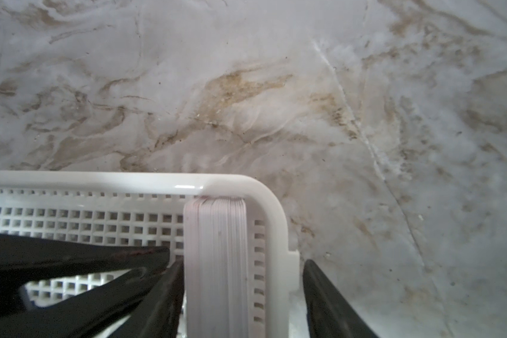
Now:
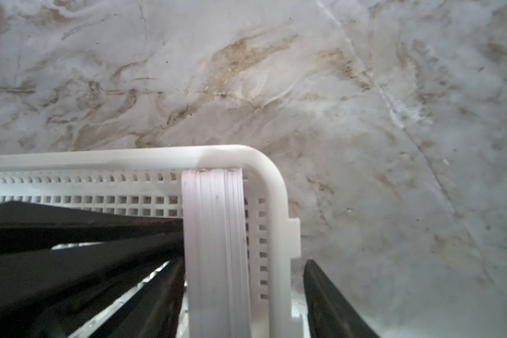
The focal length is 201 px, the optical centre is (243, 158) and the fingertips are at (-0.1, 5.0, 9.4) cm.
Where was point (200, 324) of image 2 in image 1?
out of view
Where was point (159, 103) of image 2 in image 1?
[148, 124]
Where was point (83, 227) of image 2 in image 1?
[58, 265]
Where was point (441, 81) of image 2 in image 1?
[422, 140]
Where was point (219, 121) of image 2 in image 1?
[208, 151]
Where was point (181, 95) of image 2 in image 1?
[172, 119]
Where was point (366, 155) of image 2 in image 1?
[348, 202]
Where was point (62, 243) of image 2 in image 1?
[33, 280]
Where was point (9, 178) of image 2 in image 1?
out of view
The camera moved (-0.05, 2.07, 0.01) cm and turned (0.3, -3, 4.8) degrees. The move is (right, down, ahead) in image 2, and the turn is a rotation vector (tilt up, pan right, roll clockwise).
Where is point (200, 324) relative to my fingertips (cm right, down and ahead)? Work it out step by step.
Match in image 1: out of view, so can't triangulate
Estimated depth: about 6.9 cm
Right of the camera: about -1.5 cm
Down from the camera: about 5.3 cm
From the fingertips = (right, down, depth) - fingertips = (-1.5, 5.3, 6.9) - (-0.1, 5.0, 9.4) = (-1.4, 0.3, -2.5) cm
Between the fingers? yes
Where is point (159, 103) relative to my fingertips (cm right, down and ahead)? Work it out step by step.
Match in image 1: (148, 124)
Lens distortion: small
Corrected for the turn = (148, 124) rotated by (-0.3, 3, -4.8) degrees = (158, 133)
Parallax in y = 133 - 103 = 30 px
Pixels from centre = 133 - 158 = -25 px
Depth = (focal length * move down - pixels from centre * move ahead) / parallax = (201 * 2.07 - (-25) * 0.01) / 30 = (416.07 - (-0.25)) / 30 = 416.32 / 30 = 13.9 cm
Right of the camera: about -5.8 cm
Down from the camera: about -3.6 cm
From the fingertips = (right, down, depth) - fingertips = (-5.8, -3.6, 13.9) - (-0.1, 5.0, 9.4) = (-5.7, -8.6, 4.5) cm
Between the fingers? no
